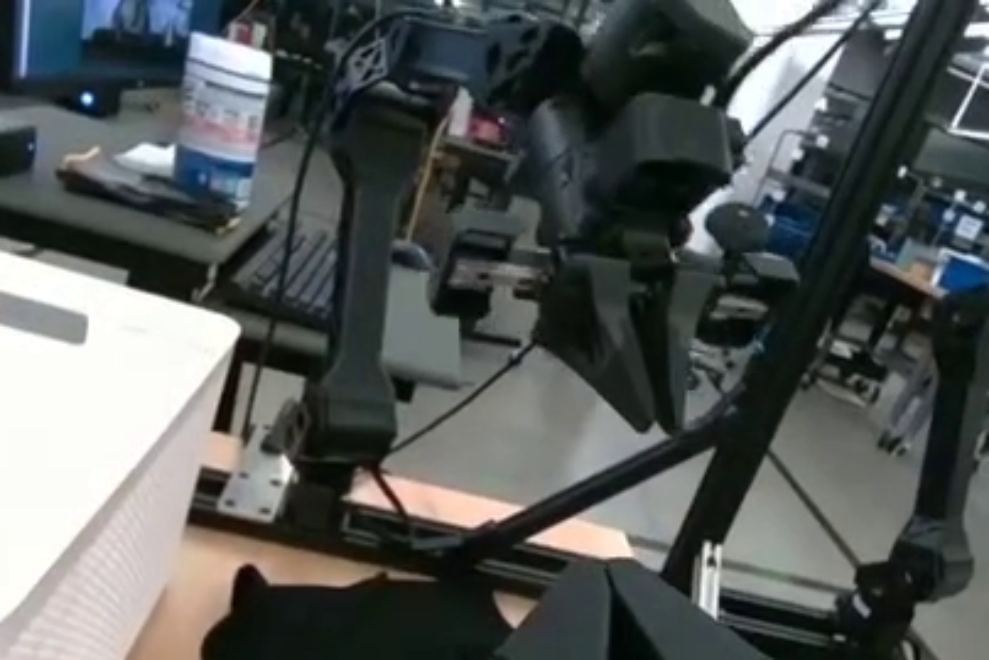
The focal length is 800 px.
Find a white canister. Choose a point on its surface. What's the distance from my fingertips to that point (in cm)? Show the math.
Where the fingertips would meet: pixel (597, 586), depth: about 11.0 cm
White canister: pixel (227, 84), depth: about 103.7 cm
Forward = object depth - fingertip depth = 103.7 - 11.0 = 92.7 cm
Right of the fingertips: about -40.0 cm
Down from the fingertips: about -49.5 cm
Distance = sqrt(forward^2 + right^2 + down^2) = sqrt(92.7^2 + (-40.0)^2 + (-49.5)^2) = 112.4 cm
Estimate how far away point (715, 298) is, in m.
0.389
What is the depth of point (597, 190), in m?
0.377
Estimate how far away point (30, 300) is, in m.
0.552
